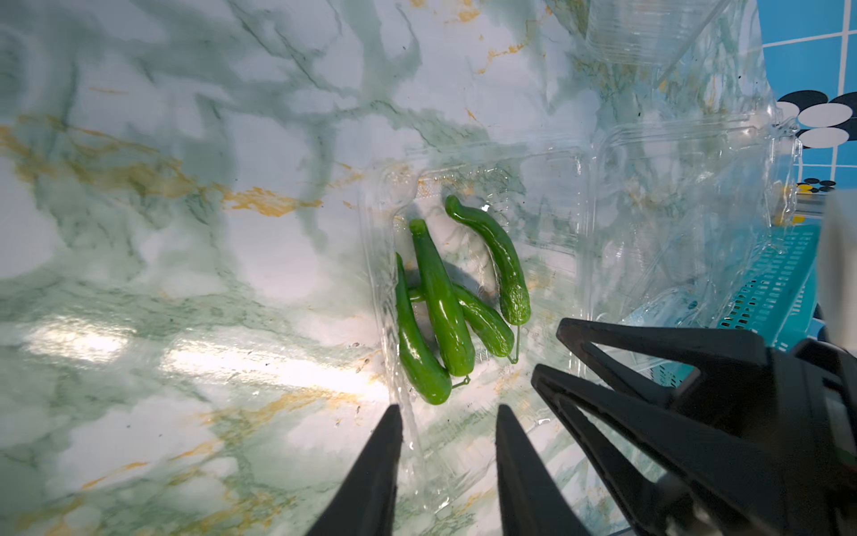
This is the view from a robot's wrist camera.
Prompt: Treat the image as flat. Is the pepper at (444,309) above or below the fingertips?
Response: Above.

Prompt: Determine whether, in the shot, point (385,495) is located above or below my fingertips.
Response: Below.

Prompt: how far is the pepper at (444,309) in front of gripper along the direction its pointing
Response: Roughly 8.0 cm.

